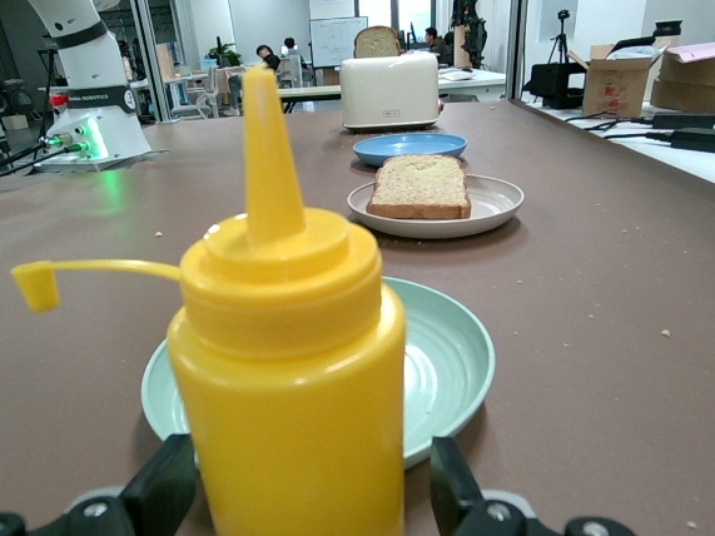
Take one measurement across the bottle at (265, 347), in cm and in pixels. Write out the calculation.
True size ≈ 4.4 cm
Endpoints: (179, 387), (391, 291)
Size in the image = √((391 - 179)² + (387 - 291)²) = 233 px
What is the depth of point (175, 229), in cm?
58.4
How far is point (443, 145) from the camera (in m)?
0.870
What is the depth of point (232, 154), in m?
0.999
